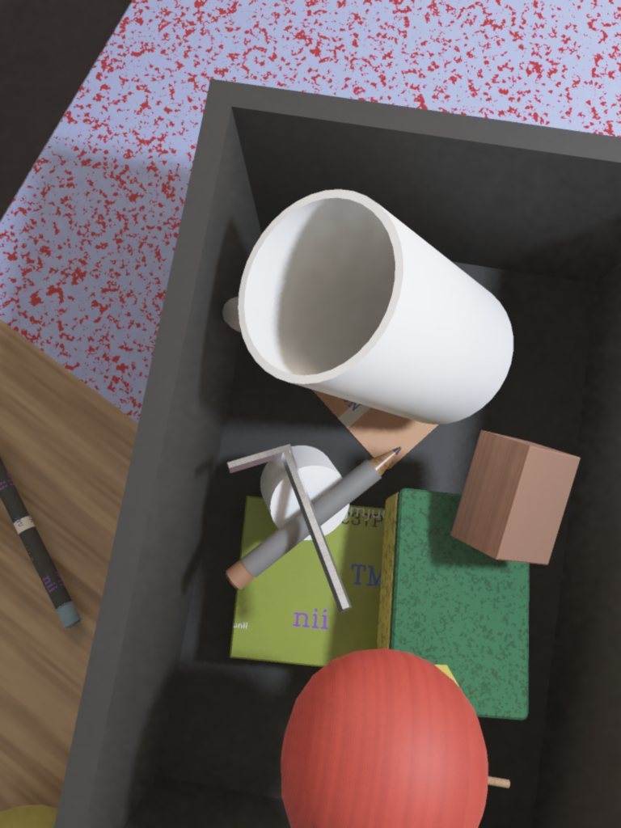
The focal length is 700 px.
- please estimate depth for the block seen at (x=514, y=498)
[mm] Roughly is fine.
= 257
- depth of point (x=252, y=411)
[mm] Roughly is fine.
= 364
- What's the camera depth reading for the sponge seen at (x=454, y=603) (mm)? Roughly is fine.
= 287
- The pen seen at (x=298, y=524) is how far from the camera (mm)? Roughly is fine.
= 290
